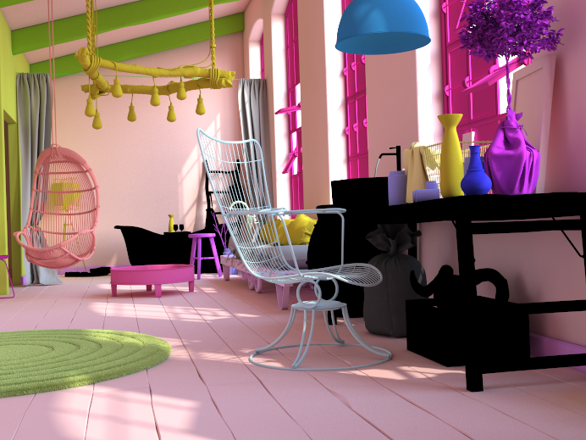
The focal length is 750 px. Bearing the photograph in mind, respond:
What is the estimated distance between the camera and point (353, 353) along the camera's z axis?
4.08 meters

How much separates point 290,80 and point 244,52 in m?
2.43

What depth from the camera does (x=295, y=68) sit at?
973 cm

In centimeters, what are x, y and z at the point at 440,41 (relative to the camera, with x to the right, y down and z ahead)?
(105, -127, 538)

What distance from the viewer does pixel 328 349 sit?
4.23 m

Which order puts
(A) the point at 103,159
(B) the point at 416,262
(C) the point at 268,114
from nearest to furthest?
(B) the point at 416,262, (C) the point at 268,114, (A) the point at 103,159

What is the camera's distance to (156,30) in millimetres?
11601

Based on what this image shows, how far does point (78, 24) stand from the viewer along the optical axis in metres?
9.59

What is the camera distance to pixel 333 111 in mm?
7610

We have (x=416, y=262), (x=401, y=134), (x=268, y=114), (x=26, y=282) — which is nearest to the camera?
(x=416, y=262)

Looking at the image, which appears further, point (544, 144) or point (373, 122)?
point (373, 122)

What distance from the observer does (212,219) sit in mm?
11847

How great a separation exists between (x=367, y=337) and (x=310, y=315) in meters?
1.18

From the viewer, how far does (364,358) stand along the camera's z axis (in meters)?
3.94

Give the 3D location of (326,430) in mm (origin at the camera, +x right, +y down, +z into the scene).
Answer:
(116, 734, 2629)

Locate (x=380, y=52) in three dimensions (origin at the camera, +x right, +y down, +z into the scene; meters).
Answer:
(0.52, -0.99, 4.43)

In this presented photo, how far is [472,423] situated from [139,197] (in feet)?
32.2

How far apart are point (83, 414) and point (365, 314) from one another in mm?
2218

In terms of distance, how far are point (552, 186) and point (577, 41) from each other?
69 centimetres

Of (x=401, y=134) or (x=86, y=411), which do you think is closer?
(x=86, y=411)

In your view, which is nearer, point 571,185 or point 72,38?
point 571,185

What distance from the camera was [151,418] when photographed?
2.85 m

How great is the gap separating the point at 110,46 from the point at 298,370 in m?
9.16
